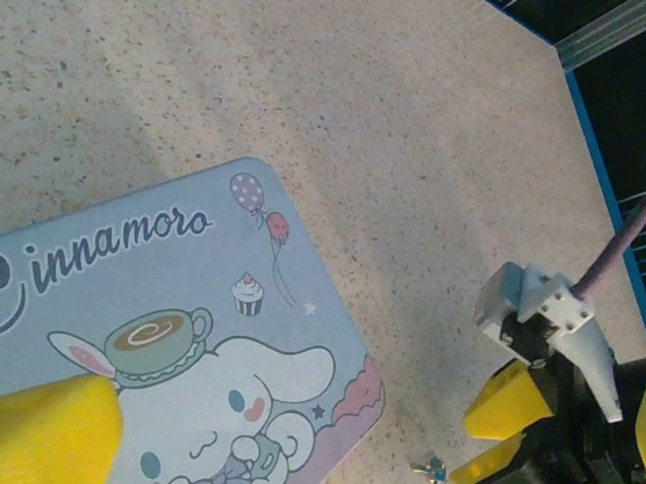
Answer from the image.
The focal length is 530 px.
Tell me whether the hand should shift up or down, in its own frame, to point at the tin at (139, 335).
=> It's down in the gripper's frame.
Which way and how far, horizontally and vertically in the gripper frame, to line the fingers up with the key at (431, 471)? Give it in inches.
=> Shift 1.4 inches right and 9.1 inches down.
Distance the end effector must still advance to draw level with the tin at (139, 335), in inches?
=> 2.6 inches ahead.
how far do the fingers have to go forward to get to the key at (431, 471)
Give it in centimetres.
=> About 16.0 centimetres, forward only.
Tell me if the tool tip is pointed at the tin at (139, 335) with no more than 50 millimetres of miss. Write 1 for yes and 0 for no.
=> 0
